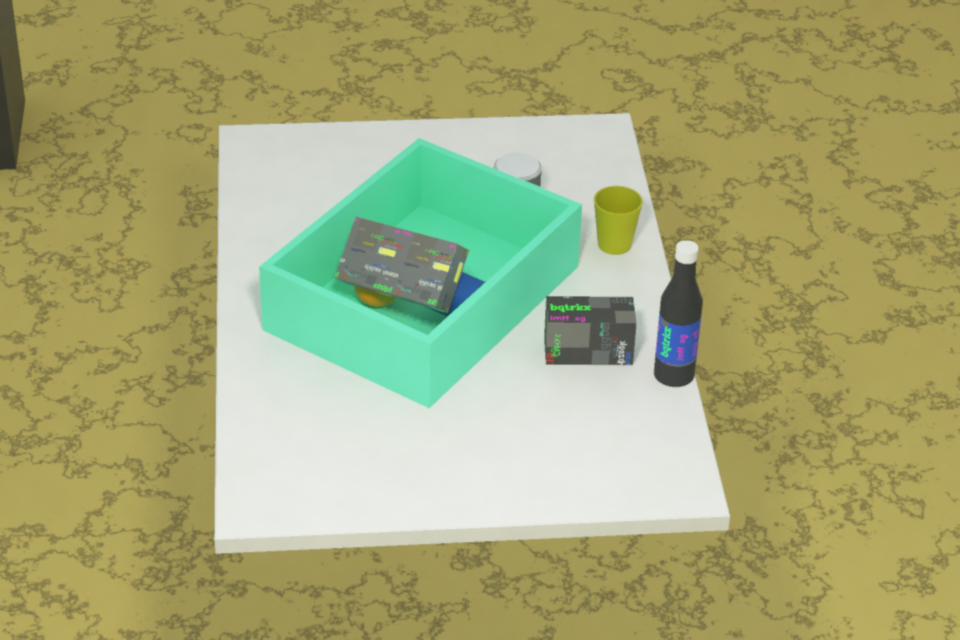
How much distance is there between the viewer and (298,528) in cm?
288.3

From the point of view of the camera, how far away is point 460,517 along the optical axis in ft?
9.54

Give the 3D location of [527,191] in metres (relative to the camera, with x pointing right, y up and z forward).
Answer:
(0.072, 0.195, 3.290)

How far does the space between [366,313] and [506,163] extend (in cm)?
43.4

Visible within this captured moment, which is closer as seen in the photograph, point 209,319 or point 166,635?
point 166,635

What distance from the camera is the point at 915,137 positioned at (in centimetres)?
488.2

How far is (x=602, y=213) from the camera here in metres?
3.31

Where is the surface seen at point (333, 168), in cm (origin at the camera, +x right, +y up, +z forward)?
(-23.8, 24.6, 352.0)

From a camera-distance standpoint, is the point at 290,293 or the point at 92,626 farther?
the point at 92,626

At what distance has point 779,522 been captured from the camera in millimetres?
3921

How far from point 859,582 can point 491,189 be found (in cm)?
104.2

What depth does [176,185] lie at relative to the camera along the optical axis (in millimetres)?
4676

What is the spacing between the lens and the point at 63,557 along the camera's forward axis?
3812 mm

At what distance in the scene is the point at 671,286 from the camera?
119.35 inches

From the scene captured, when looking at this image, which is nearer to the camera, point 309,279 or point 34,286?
point 309,279

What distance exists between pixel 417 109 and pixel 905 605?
5.734ft

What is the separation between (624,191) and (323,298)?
0.55m

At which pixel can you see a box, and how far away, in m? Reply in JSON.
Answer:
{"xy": [402, 264], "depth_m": 3.125}
